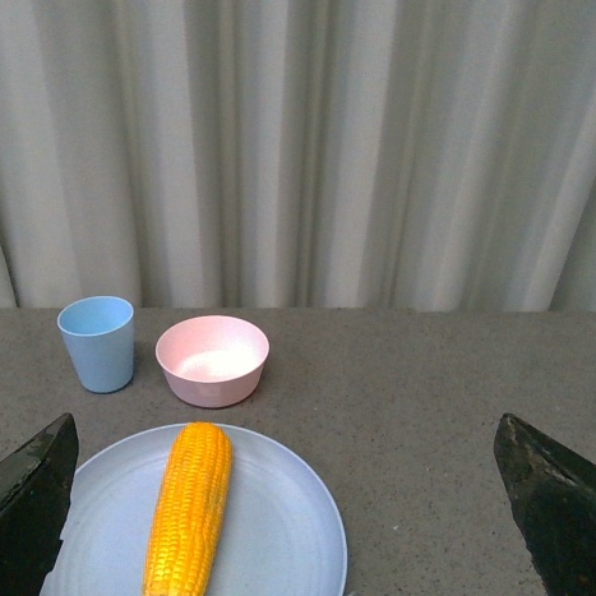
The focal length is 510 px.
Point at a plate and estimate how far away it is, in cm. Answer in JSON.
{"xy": [281, 560], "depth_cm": 36.9}
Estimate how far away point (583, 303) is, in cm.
70.9
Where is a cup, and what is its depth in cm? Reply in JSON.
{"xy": [100, 341], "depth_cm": 50.0}
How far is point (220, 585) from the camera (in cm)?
35.3
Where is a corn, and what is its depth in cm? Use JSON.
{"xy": [188, 520], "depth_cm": 35.1}
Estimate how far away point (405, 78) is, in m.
0.578
